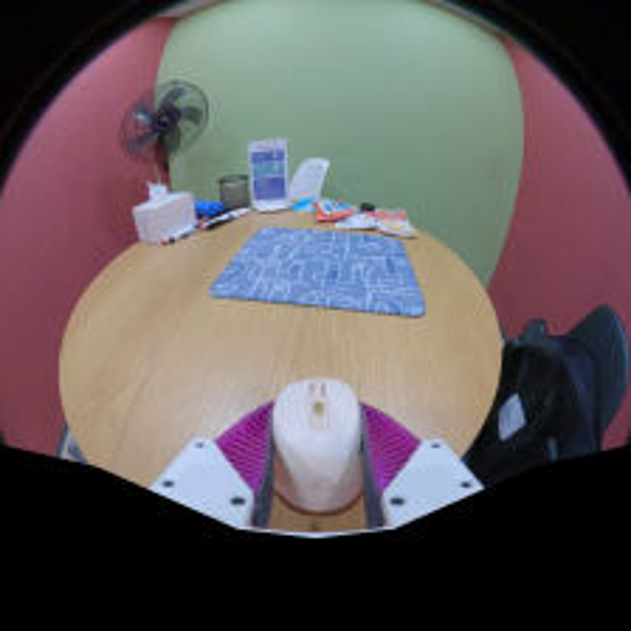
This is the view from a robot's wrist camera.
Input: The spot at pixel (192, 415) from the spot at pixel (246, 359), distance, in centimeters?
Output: approximately 8.1 centimeters
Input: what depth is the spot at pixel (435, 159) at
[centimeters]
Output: approximately 105.3 centimeters
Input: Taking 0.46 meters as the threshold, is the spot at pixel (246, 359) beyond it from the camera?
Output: no
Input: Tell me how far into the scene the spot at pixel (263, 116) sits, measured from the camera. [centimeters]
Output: approximately 101.6 centimeters
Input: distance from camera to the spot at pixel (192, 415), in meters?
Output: approximately 0.188 meters
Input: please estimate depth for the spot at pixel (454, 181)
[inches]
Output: approximately 43.7 inches
